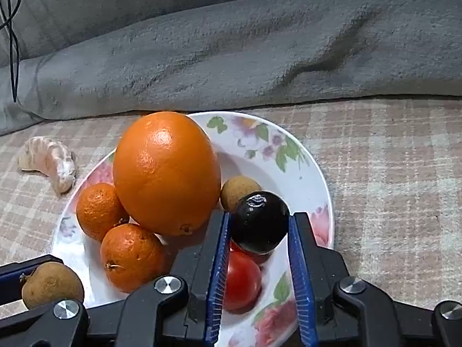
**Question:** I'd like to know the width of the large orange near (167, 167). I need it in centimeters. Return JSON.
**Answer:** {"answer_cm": 6.1}

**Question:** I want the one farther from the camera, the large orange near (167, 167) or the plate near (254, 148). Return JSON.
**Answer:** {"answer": "plate"}

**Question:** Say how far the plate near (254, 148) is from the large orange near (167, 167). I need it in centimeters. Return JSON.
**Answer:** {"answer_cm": 6.4}

